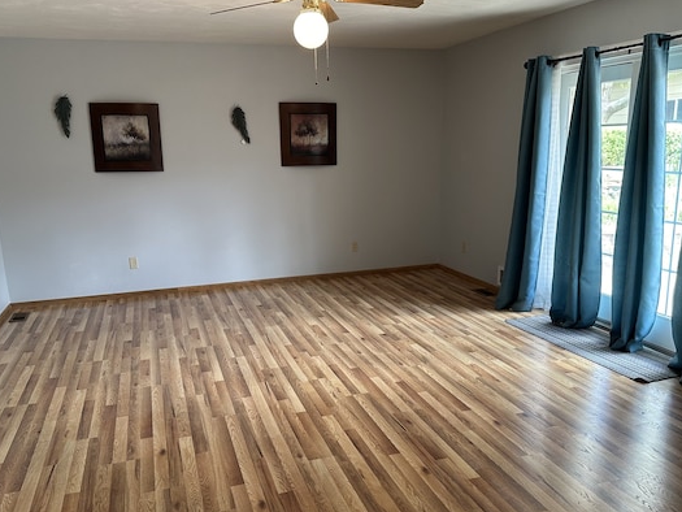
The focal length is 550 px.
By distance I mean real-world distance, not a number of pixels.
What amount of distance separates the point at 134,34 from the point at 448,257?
13.0ft

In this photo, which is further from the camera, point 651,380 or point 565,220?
point 565,220

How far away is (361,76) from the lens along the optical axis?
6.02m

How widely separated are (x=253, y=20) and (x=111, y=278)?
112 inches

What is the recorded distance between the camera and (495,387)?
3317 mm

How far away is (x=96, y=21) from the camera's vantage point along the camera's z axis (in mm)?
4333

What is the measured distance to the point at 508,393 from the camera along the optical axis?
3.24 meters

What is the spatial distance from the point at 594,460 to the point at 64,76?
5176mm

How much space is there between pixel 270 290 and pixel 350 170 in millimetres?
1588

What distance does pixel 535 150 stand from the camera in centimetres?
460

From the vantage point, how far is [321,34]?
2.87 m

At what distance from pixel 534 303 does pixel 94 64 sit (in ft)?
14.9

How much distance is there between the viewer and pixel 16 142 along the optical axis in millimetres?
5071

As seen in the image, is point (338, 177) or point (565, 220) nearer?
point (565, 220)

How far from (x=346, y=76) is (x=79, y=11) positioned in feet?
9.09

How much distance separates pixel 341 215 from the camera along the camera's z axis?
622cm

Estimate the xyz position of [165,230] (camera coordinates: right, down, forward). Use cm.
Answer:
(-177, -25, 561)

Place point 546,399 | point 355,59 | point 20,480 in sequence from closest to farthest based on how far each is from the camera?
1. point 20,480
2. point 546,399
3. point 355,59

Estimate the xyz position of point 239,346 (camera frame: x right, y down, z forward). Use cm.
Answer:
(-76, 67, 411)

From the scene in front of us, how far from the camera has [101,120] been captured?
5226mm

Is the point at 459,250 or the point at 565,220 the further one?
the point at 459,250

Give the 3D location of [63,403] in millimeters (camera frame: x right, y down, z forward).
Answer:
(-1618, 859, 3187)

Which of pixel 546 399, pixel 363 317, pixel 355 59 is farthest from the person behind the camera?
pixel 355 59
